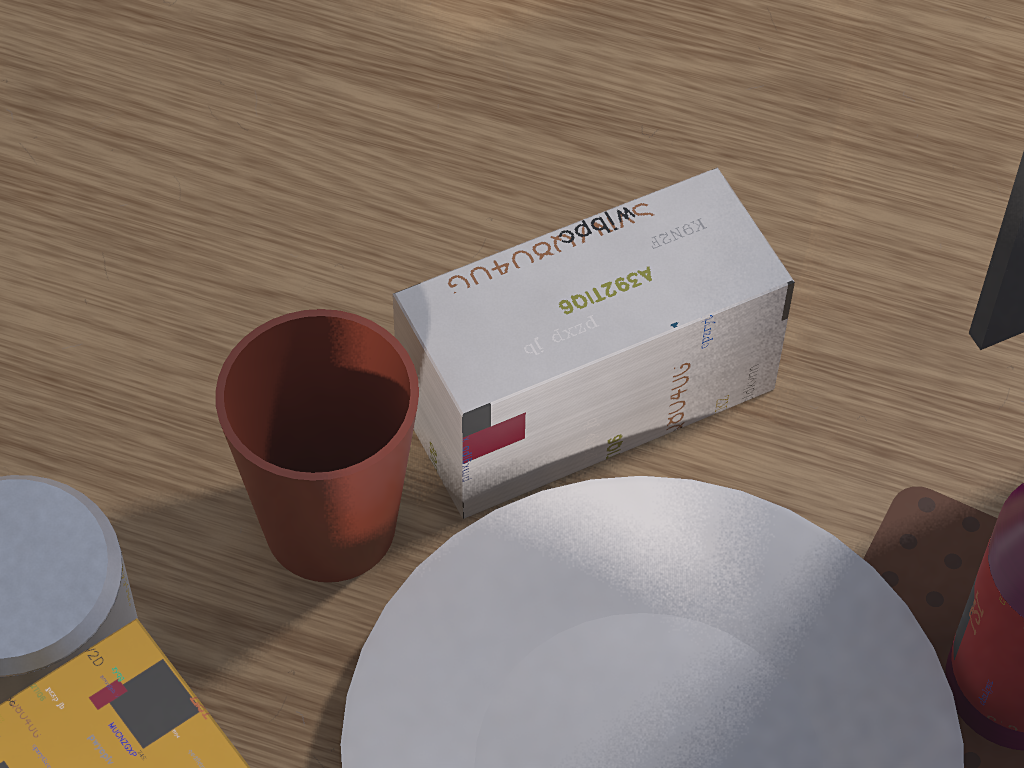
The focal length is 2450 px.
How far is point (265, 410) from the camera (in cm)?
89.4
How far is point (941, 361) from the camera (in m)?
0.974
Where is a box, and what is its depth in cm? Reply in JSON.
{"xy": [593, 339], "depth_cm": 88.8}
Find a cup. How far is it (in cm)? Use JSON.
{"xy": [316, 423], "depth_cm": 91.6}
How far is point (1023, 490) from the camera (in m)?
0.811
